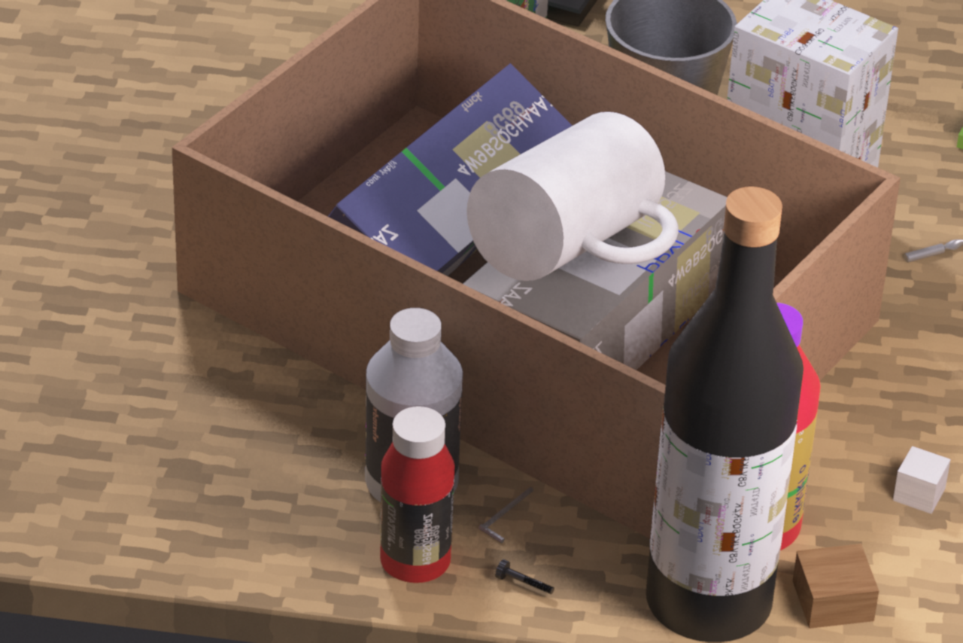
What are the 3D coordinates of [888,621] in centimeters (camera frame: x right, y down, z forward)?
(24.1, 17.8, 190.8)

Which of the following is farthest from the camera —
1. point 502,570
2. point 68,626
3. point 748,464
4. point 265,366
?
point 68,626

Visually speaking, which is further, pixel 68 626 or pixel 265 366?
pixel 68 626

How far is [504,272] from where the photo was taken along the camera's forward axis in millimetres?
1983

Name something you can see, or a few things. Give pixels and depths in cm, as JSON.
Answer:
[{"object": "bolt", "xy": [508, 571], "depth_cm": 191.7}]

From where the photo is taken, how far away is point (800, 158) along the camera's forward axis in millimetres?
2067

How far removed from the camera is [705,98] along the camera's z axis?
208.9cm

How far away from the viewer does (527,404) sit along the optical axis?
195.6 cm

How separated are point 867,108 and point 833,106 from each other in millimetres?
40

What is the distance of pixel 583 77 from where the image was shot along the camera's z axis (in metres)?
2.147

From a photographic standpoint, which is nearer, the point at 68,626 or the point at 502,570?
the point at 502,570

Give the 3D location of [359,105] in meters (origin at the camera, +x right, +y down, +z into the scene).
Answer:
(-0.083, -0.148, 2.195)

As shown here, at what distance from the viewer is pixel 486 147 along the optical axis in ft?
6.915

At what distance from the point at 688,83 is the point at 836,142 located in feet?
0.341

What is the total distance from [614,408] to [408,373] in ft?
0.407

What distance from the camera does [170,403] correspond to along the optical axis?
2.029m

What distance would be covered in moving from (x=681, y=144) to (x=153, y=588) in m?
0.479

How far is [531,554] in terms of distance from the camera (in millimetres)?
1940
